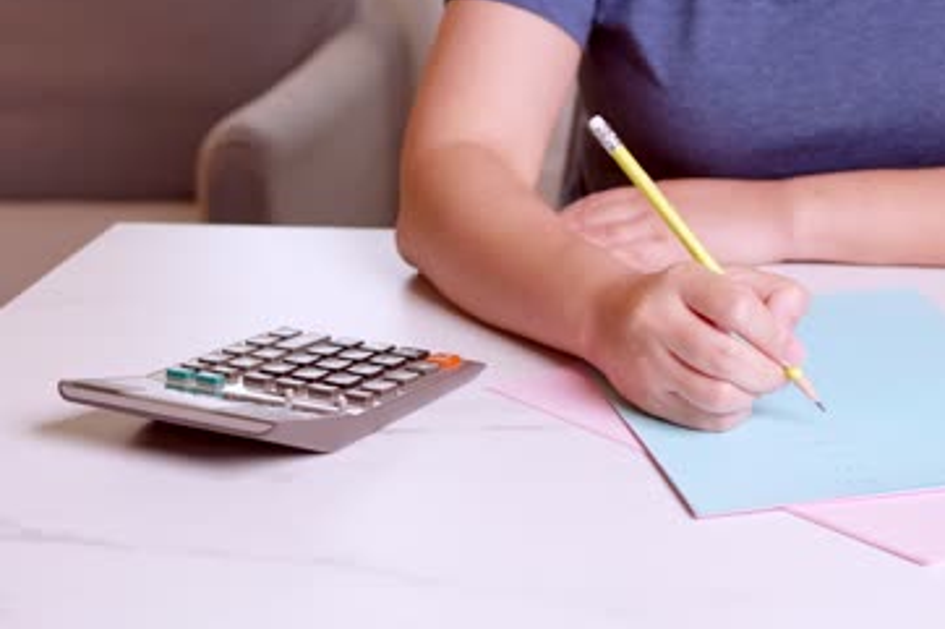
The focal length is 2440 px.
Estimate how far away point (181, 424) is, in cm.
106.5
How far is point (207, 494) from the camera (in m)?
1.035
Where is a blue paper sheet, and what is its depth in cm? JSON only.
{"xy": [883, 418], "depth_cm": 110.4}
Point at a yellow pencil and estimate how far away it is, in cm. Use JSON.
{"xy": [677, 225], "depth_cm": 116.5}
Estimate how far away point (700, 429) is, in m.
1.100
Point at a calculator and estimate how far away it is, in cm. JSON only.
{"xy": [285, 390], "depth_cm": 109.1}
